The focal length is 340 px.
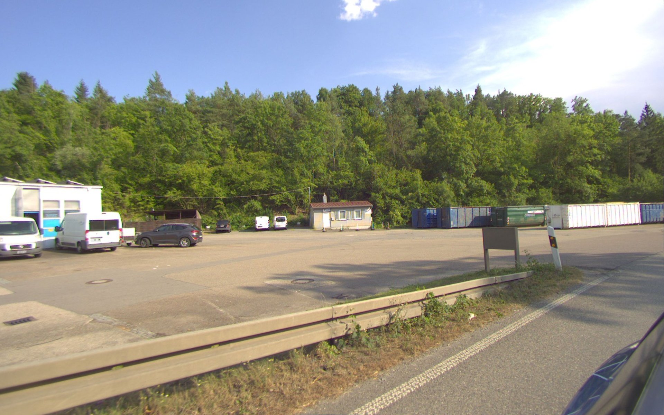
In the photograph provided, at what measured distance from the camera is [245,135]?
207 ft

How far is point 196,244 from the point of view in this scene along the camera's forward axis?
2610 cm

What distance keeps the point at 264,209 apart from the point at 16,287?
4526 cm

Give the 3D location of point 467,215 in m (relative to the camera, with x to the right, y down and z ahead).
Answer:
(17.67, 1.41, 43.30)

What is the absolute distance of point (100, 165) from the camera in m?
52.5

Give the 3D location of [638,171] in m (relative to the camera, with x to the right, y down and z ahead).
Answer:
(56.53, -5.64, 62.31)

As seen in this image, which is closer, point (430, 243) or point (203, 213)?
point (430, 243)

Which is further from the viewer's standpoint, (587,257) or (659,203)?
(659,203)

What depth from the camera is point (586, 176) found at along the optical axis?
194ft

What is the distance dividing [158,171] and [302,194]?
24.6 metres

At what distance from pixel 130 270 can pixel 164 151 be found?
51168mm

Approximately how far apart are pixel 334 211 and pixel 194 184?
71.1 ft

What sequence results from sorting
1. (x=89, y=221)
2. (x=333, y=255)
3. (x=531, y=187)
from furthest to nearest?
(x=531, y=187) > (x=89, y=221) > (x=333, y=255)

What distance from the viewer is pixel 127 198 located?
161 feet

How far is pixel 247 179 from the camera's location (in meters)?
54.1

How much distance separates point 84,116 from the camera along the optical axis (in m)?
56.5

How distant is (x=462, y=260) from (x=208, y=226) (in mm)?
42965

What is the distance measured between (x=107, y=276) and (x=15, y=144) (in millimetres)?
52658

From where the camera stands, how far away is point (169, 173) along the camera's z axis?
5224cm

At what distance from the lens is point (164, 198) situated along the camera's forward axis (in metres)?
54.3

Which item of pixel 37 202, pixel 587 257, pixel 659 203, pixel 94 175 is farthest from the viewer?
pixel 94 175

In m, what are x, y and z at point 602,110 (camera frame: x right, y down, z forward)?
(61.47, -20.10, 76.73)

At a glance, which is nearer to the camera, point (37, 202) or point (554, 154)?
point (37, 202)
